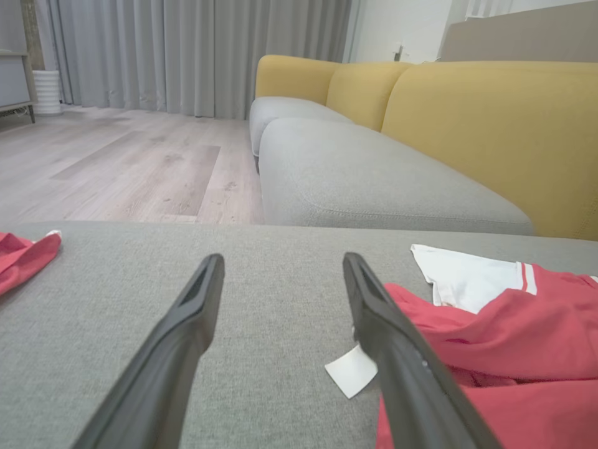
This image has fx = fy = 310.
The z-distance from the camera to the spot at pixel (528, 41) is 1157 millimetres.
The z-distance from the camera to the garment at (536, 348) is 190 millimetres.
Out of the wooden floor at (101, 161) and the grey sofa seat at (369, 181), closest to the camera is the grey sofa seat.
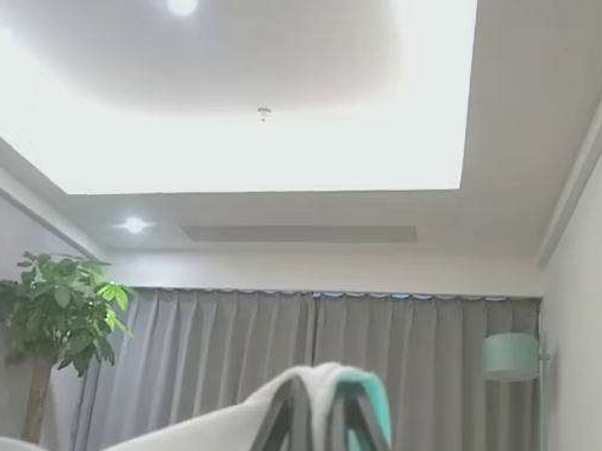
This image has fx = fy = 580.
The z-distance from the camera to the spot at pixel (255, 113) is 2932 millimetres.
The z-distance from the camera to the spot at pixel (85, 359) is 3165 millimetres.
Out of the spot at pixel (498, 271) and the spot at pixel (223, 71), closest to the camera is the spot at pixel (223, 71).
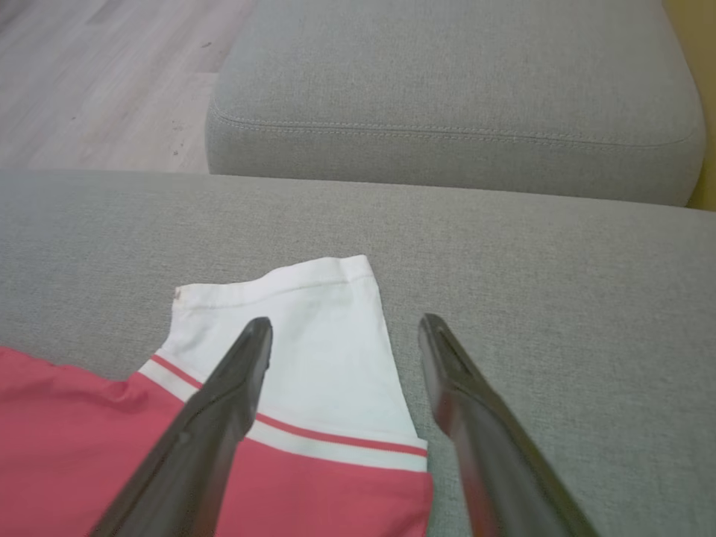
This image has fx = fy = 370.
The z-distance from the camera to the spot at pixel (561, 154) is 374 millimetres.
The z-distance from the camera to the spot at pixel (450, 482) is 173 millimetres.
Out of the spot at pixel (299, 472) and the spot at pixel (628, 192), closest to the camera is the spot at pixel (299, 472).
